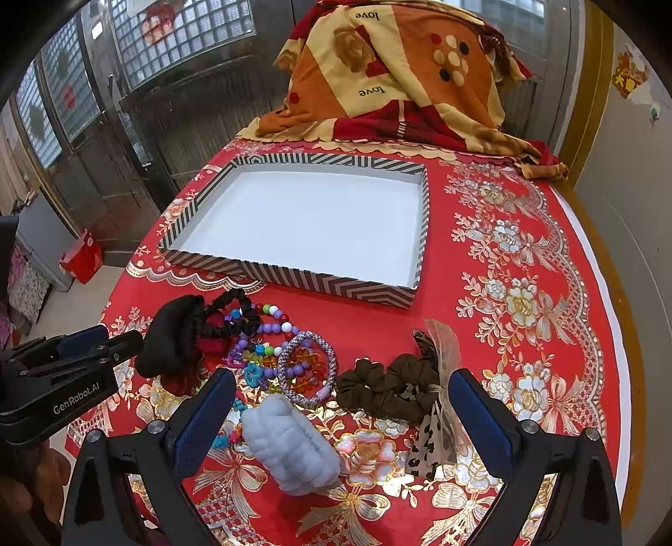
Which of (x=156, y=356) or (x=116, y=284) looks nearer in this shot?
(x=156, y=356)

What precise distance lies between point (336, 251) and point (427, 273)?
10.5 cm

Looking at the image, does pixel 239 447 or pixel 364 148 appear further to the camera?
pixel 364 148

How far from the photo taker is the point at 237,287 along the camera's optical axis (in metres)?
0.28

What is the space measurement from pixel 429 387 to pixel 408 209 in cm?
23.8

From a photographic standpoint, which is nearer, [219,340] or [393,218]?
[219,340]

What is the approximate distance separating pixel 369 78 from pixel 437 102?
166 mm

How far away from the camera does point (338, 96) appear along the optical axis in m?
0.46

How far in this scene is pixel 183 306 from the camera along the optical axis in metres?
0.24

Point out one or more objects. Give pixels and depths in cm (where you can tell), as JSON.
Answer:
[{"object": "brown scrunchie", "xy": [391, 387], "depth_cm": 19.1}, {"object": "black scrunchie", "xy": [235, 319]}, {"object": "multicoloured bead bracelet", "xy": [273, 324]}, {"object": "striped shallow box", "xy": [294, 277], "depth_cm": 25.1}, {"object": "leopard-print bow", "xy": [429, 445], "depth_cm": 15.9}, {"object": "orange patterned blanket", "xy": [399, 72]}]

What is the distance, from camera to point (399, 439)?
18.7 cm

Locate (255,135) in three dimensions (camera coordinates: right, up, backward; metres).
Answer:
(-0.201, 0.395, -0.515)

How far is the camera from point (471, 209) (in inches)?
12.97

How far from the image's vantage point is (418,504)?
0.15 meters

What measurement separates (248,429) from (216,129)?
1.01 m

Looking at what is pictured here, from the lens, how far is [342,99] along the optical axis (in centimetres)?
45.8

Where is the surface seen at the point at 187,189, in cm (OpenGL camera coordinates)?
(-28.6, 20.5, -39.7)

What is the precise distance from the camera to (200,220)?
1.155 ft
